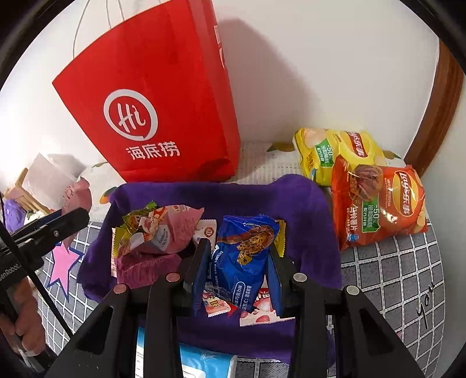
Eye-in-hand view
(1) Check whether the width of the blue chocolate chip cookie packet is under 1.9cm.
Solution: No.
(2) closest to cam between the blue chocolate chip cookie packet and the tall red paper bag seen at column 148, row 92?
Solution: blue chocolate chip cookie packet
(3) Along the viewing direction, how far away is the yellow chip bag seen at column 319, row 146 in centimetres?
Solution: 23.9
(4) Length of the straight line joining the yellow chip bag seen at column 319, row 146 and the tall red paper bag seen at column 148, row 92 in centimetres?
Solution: 23.8
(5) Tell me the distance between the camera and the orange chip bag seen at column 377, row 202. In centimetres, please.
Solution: 17.5
